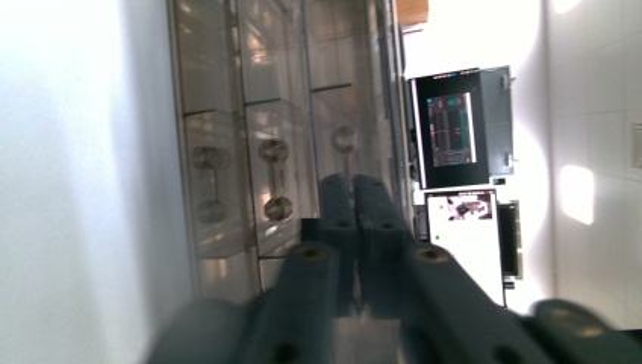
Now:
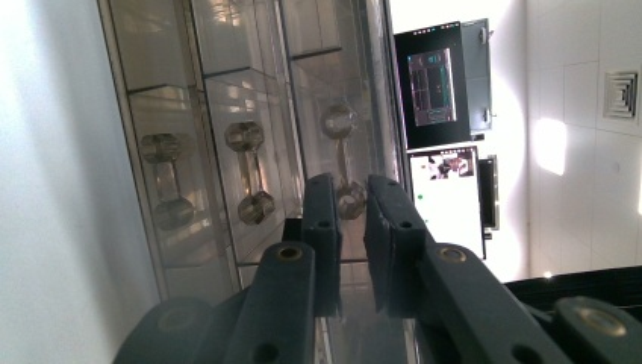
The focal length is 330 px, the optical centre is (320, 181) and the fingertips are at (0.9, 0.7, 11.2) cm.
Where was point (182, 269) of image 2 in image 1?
[212, 258]
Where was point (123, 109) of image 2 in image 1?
[179, 128]
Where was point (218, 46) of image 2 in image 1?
[256, 81]
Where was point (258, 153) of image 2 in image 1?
[283, 166]
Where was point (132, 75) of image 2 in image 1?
[189, 101]
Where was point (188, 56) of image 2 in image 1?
[234, 90]
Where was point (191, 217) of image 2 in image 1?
[225, 215]
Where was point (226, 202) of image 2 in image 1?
[254, 206]
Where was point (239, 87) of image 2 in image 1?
[271, 114]
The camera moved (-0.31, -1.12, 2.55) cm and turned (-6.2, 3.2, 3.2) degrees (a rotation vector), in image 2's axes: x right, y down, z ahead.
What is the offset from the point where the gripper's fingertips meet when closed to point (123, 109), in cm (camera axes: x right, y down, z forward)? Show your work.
In image 1: (179, 128)
Lens distortion: small
Without the rotation = (179, 128) rotated by (6.2, -3.2, -3.2) degrees = (149, 98)
Parallax in x = 149 - 123 = 26 px
Pixels from centre = 149 - 320 = -171 px
Depth = (focal length * move right - pixels from centre * move ahead) / parallax = (330 * (-0.31) - (-171) * 2.55) / 26 = (-102.3 - (-436.05)) / 26 = 333.75 / 26 = 12.8 cm
Right of the camera = (x - centre x) * depth / focal length = (123 - 320) * 12.8 / 330 = -7.6 cm
Down from the camera = (y - centre y) * depth / focal length = (109 - 181) * 12.8 / 330 = -2.8 cm
From the fingertips = (right, down, depth) - fingertips = (-7.6, -2.8, 12.8) - (0.9, 0.7, 11.2) = (-8.5, -3.5, 1.6) cm
Between the fingers? no
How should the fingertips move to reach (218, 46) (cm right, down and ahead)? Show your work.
In image 1: (256, 81)
Lens distortion: small
Without the rotation = (256, 81) rotated by (6.2, -3.2, -3.2) degrees = (227, 43)
Parallax in x = 227 - 218 = 9 px, too small to triangulate
Depth ≈ 11.8 cm
Right of the camera = (x - centre x) * depth / focal length = (218 - 320) * 11.8 / 330 = -3.6 cm
Down from the camera = (y - centre y) * depth / focal length = (46 - 181) * 11.8 / 330 = -4.8 cm
From the fingertips = (right, down, depth) - fingertips = (-3.6, -4.8, 11.8) - (0.9, 0.7, 11.2) = (-4.5, -5.5, 0.6) cm
Between the fingers? no
